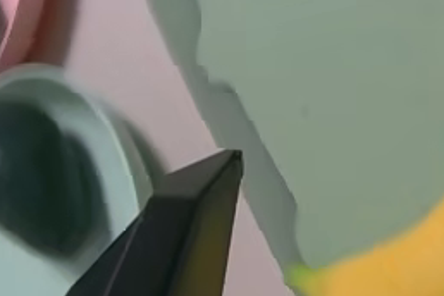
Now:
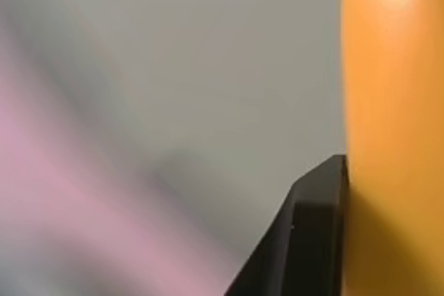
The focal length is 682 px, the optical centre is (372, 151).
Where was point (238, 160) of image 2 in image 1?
[258, 103]
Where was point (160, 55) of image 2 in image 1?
[233, 14]
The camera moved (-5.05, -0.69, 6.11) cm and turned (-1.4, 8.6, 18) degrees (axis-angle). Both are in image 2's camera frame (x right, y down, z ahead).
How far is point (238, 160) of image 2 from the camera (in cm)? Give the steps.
In image 1: (258, 103)
Lens distortion: small
Corrected for the turn = (258, 103) rotated by (1.4, -8.6, -18) degrees = (138, 140)
Parallax in x = 138 - 238 = -100 px
Pixels from centre = 138 - 372 = -234 px
Depth = (focal length * move right - pixels from centre * move ahead) / parallax = (682 * (-5.05) - (-234) * 6.11) / (-100) = (-3444.1 - (-1429.74)) / (-100) = -2014.36 / (-100) = 20.1 cm
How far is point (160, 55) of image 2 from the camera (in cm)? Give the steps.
In image 1: (233, 14)
Lens distortion: small
Corrected for the turn = (233, 14) rotated by (1.4, -8.6, -18) degrees = (82, 59)
Parallax in x = 82 - 160 = -78 px
Pixels from centre = 82 - 372 = -290 px
Depth = (focal length * move right - pixels from centre * move ahead) / parallax = (682 * (-5.05) - (-290) * 6.11) / (-78) = (-3444.1 - (-1771.9)) / (-78) = -1672.2 / (-78) = 21.4 cm
